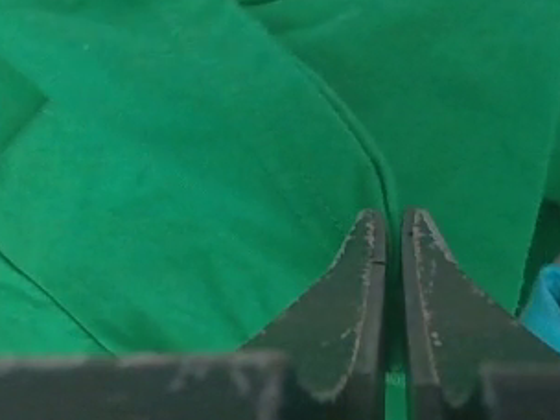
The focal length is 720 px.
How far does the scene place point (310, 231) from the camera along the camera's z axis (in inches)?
10.07

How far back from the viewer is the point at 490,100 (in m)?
0.230

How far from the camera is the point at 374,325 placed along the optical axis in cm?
9.0

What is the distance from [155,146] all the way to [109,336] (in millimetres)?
88

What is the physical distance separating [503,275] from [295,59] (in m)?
0.101

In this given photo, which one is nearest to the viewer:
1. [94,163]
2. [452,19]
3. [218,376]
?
[218,376]

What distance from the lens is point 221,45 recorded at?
23.9 centimetres

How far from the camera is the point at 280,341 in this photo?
84 millimetres

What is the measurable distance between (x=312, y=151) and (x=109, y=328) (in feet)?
0.398

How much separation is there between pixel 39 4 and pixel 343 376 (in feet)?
0.726

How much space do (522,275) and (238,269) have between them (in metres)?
0.109

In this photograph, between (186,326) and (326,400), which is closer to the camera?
(326,400)

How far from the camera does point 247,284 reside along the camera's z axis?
0.287m

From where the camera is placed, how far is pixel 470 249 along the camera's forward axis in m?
0.236

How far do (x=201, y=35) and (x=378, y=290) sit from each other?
16.0 cm

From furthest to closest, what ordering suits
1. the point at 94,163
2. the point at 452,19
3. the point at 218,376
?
the point at 94,163 > the point at 452,19 > the point at 218,376

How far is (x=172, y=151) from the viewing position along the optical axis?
0.262 metres

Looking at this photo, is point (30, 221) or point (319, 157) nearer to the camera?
point (319, 157)

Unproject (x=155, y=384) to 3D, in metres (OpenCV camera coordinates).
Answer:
(-0.005, 0.008, 0.035)

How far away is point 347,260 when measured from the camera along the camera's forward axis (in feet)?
0.373

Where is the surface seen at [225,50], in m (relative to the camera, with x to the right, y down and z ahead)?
(-0.018, -0.053, 0.239)

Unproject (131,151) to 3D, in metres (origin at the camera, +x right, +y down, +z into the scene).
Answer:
(-0.053, -0.022, 0.271)

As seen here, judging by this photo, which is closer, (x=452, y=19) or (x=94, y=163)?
(x=452, y=19)
